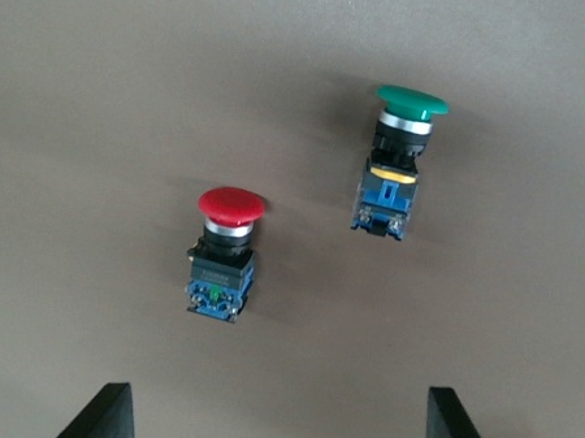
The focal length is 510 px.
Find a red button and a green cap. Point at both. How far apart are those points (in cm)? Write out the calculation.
Red button: at (229, 207), depth ≈ 29.4 cm
Green cap: at (411, 104), depth ≈ 25.7 cm
Offset in the image plane ≈ 11.2 cm
Depth offset = 29.4 − 25.7 = 3.7 cm
Straight-line distance = √(offset in the image plane² + depth offset²) = √(11.2² + 3.7²) = 11.8 cm
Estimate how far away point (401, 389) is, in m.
0.350
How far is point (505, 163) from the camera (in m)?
0.289
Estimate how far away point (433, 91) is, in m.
0.282
